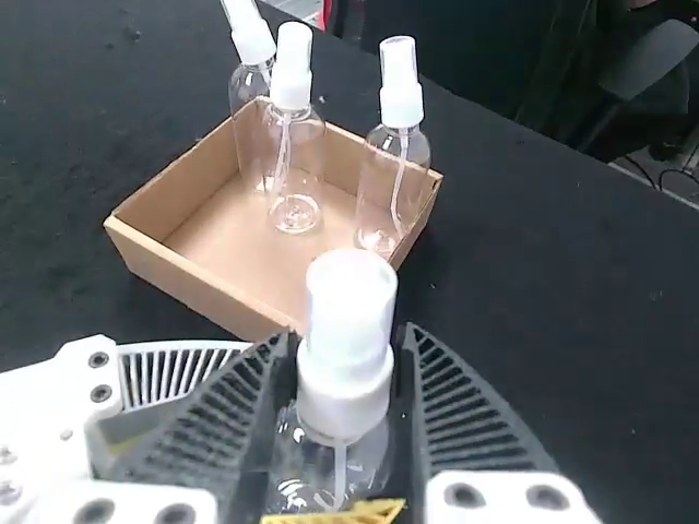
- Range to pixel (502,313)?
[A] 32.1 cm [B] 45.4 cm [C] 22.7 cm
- [A]
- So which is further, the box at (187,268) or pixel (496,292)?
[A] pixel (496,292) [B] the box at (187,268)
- [A]
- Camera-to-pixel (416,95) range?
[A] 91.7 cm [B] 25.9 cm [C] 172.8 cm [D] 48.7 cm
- [B]
